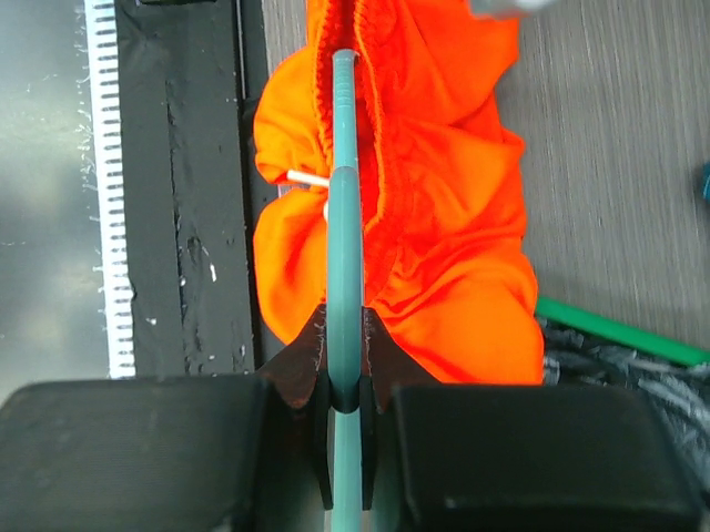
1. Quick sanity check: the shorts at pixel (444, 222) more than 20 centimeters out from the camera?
Yes
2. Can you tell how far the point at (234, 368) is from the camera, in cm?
About 36.7 centimeters.
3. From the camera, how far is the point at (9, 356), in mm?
About 378 millimeters from the camera.
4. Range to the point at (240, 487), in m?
That's 0.036 meters.
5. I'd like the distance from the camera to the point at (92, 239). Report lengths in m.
Roughly 0.371 meters.
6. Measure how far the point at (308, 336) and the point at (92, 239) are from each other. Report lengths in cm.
It comes to 33.8 centimeters.
